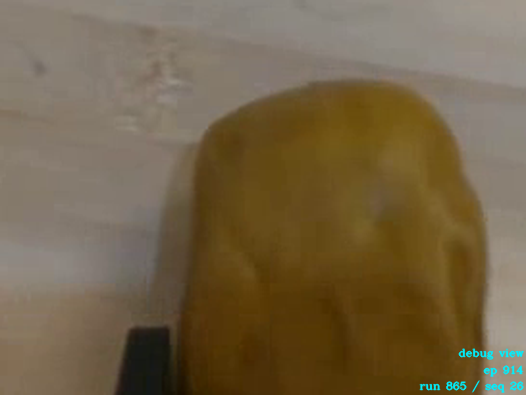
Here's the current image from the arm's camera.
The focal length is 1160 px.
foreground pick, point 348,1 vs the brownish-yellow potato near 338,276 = The brownish-yellow potato near 338,276
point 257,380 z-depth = 194 millimetres
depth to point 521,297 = 245 millimetres
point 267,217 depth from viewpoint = 202 millimetres
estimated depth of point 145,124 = 253 millimetres
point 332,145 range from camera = 204 millimetres
